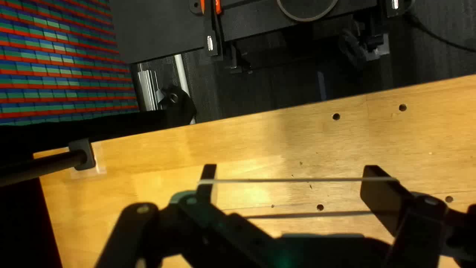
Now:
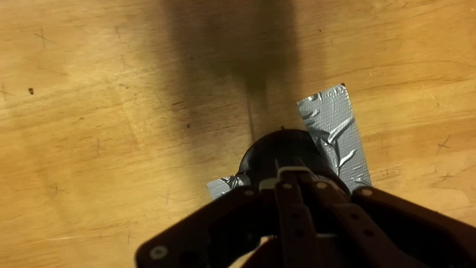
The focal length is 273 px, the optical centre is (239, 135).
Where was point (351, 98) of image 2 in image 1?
out of view
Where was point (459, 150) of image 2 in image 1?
out of view
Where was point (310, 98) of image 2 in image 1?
out of view
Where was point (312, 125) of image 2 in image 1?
out of view
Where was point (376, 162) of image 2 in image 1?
out of view
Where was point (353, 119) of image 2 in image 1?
out of view
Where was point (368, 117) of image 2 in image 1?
out of view
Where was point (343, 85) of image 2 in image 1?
out of view
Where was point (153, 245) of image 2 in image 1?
on the gripper
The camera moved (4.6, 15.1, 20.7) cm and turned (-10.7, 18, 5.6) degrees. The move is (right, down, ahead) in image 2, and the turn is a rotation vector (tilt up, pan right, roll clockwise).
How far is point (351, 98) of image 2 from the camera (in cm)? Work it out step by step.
Match in image 1: out of view, so can't triangulate
Estimated depth ~ 26.1 cm
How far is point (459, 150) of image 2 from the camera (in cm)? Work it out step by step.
Match in image 1: out of view, so can't triangulate
Estimated depth ~ 28.7 cm
